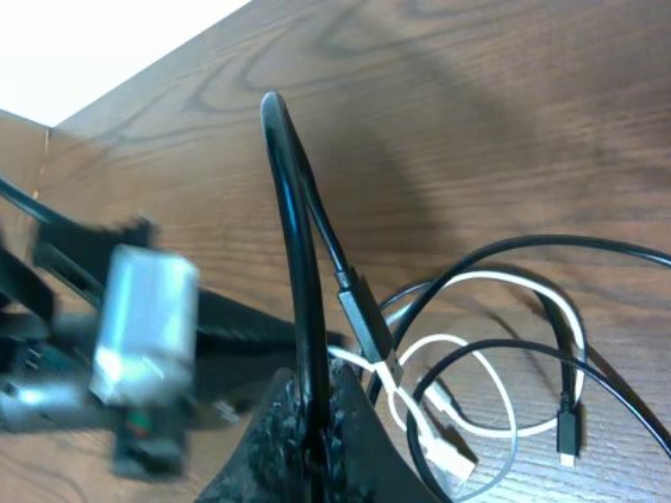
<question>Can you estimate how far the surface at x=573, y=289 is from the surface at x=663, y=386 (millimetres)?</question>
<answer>60 millimetres</answer>
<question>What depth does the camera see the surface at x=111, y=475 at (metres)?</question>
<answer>0.511 metres</answer>
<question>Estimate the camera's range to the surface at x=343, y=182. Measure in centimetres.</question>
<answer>37.7 centimetres</answer>
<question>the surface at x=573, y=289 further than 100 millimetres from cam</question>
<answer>yes</answer>
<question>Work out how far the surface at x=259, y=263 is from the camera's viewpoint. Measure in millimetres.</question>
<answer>421 millimetres</answer>
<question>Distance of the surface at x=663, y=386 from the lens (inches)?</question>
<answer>9.1 inches</answer>
